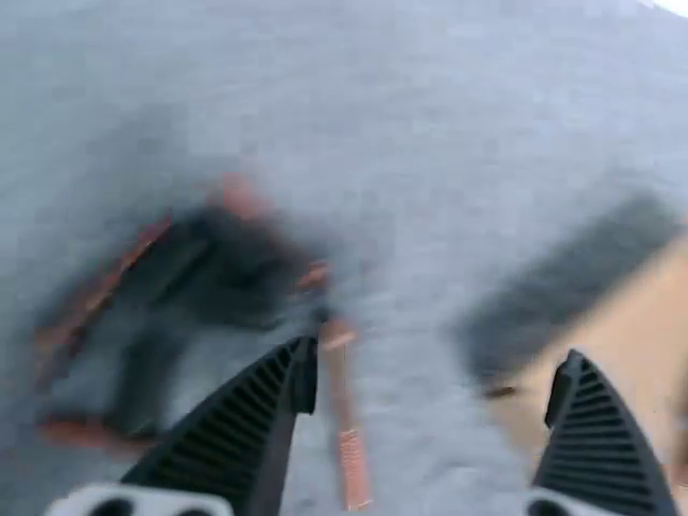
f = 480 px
Between the point at (42,161) and the point at (524,103), the one that comes first in depth is the point at (42,161).
The distance between the lens and the point at (10,477) is 172 mm.
The point at (45,152) has a depth from the camera of 220 mm.
The direct distance between the point at (42,161) and the point at (524,103) works out to 250 mm.
The camera sees the point at (199,312) at a depth of 206 mm.
